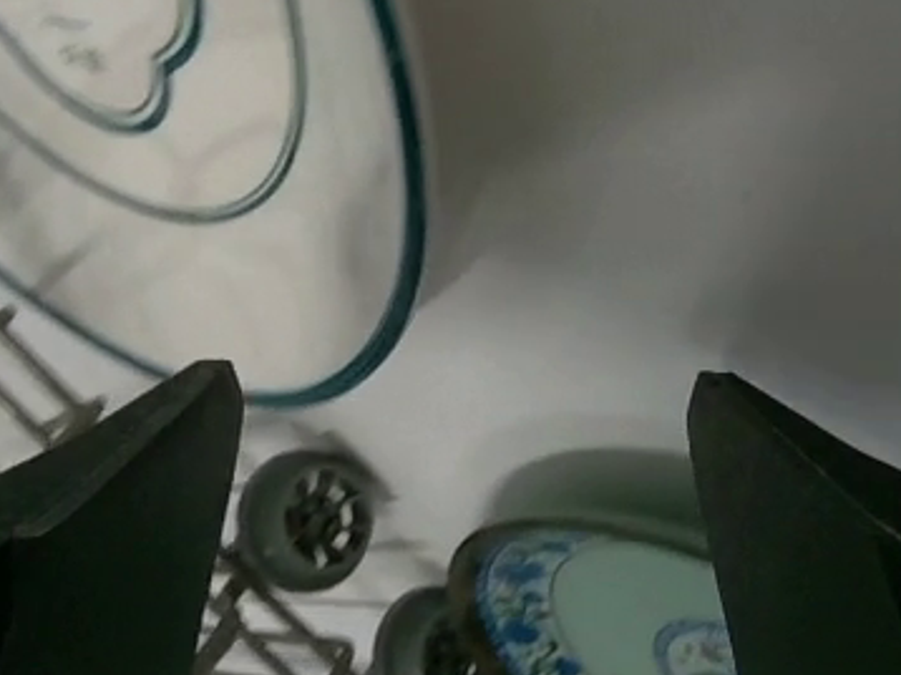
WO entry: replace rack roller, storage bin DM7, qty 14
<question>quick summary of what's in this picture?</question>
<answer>A close, dim view past two dark gripper fingers of a pale dish with teal lines, a blue-patterned dish and part of a wire rack on a light surface.</answer>
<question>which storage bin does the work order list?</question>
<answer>The storage bin is DM7.</answer>
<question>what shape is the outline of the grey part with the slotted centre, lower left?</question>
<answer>Its outline is round.</answer>
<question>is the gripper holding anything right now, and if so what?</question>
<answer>No, the fingers are apart and nothing is held between them.</answer>
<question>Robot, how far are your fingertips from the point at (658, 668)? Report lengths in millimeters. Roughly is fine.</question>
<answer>116</answer>
